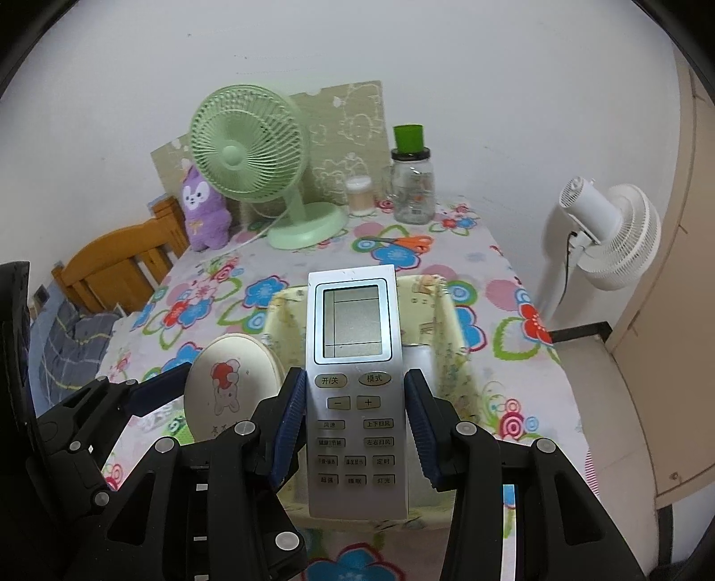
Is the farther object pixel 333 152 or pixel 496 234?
pixel 496 234

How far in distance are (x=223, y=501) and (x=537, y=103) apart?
76.2 centimetres

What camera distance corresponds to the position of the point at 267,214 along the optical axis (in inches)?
25.07

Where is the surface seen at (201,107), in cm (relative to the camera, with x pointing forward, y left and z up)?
(29.2, 23.7, 30.7)

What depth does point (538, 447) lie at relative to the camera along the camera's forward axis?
0.202 feet

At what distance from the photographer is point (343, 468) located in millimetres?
100

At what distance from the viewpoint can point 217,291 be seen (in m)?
0.452

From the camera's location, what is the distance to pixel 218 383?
13.9 cm

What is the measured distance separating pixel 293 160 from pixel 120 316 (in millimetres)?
967

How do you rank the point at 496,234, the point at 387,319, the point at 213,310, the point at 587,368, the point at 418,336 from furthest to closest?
the point at 587,368 → the point at 496,234 → the point at 213,310 → the point at 418,336 → the point at 387,319

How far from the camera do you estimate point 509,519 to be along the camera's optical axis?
0.151 metres

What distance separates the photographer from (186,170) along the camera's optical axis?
536 millimetres

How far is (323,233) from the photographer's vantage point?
1.656 feet

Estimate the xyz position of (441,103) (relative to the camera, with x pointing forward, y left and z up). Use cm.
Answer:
(44.1, -18.0, 42.6)

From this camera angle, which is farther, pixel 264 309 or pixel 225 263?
pixel 225 263

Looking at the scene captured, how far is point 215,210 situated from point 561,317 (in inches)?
49.75

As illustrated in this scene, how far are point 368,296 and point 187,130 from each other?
672 millimetres

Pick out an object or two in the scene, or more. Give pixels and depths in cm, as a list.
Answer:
- remote (353, 358): 11.8 cm
